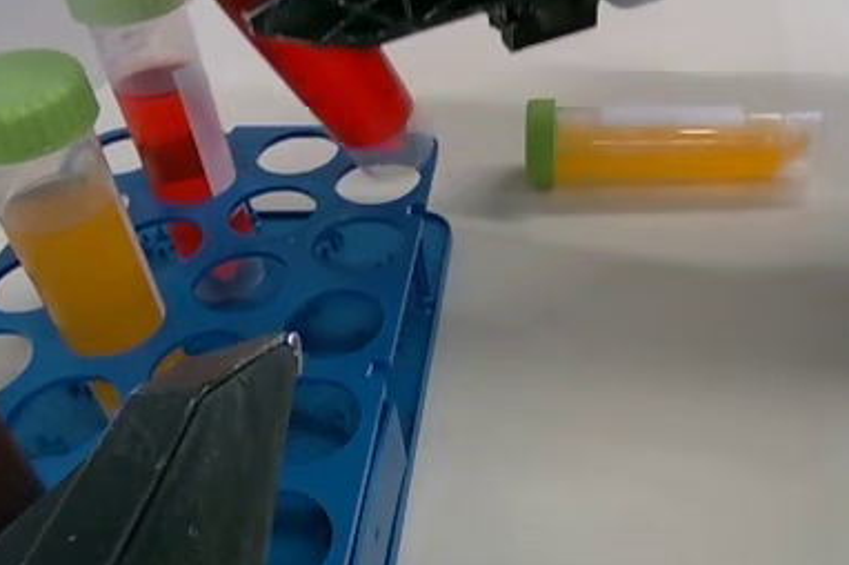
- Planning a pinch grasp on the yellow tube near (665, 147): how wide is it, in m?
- approximately 0.032 m
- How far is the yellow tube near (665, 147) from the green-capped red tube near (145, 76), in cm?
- approximately 18.8 cm
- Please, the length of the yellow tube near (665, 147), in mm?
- approximately 112 mm
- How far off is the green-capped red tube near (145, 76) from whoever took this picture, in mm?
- approximately 256 mm
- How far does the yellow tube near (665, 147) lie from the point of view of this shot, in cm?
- approximately 34.4 cm
